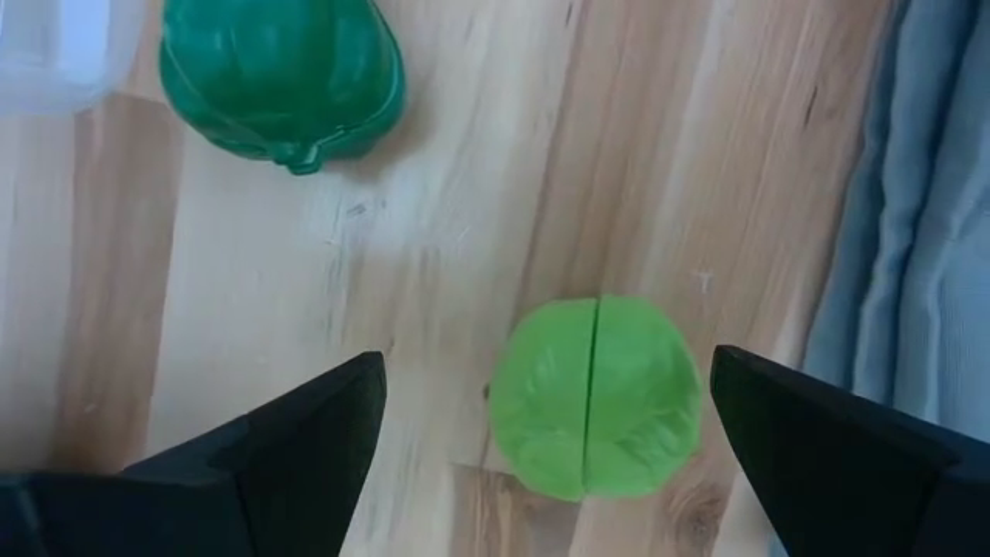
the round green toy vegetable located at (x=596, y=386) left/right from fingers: Right 0.4 in.
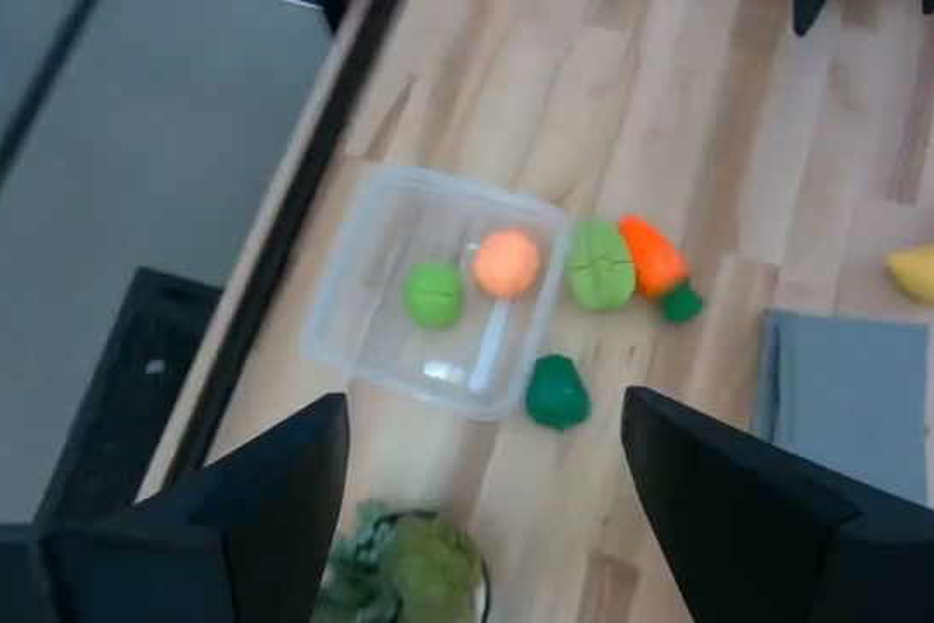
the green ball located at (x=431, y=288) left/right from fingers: Left 0.4 in.
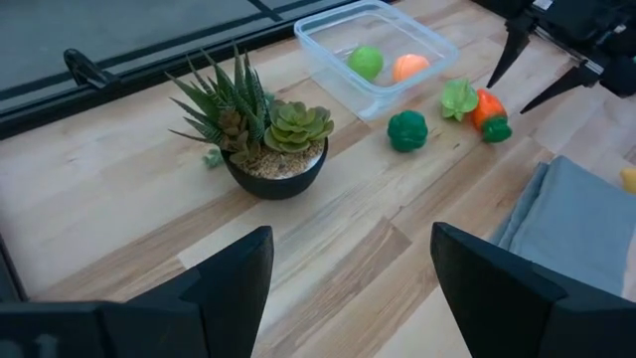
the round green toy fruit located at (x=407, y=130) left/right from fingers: Right 3.5 in.
